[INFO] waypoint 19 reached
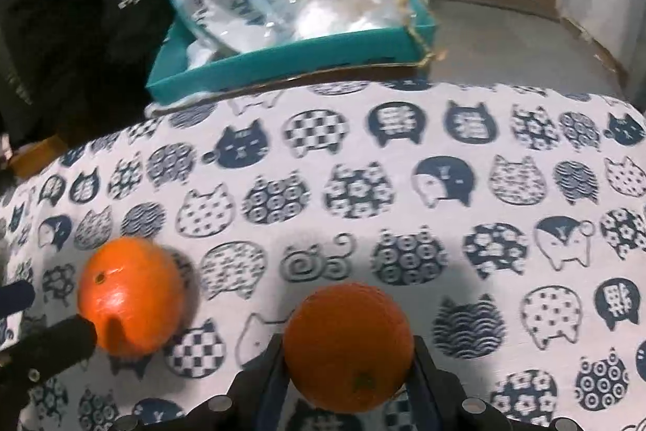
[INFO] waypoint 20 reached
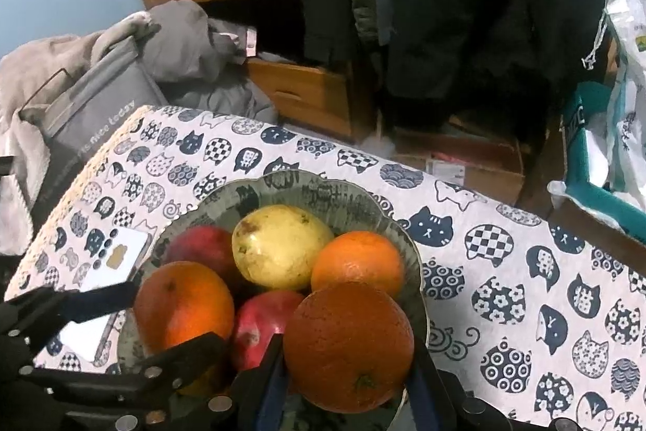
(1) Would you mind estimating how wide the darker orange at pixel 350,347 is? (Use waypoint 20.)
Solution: About 4.1 centimetres.
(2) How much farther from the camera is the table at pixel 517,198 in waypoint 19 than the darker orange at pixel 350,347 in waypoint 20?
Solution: 9.0 centimetres.
